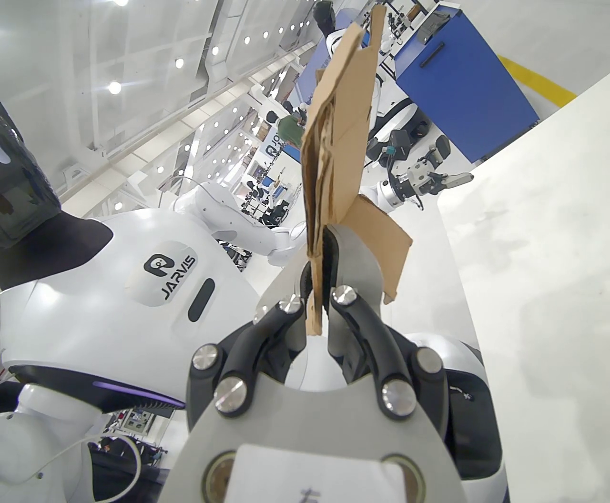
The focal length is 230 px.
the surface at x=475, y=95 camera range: 1.19 meters
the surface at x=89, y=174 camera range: 3.77 meters
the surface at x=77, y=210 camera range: 3.41 meters
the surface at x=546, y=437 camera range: 0.28 meters
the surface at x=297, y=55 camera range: 5.73 meters
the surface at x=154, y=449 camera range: 3.65 meters
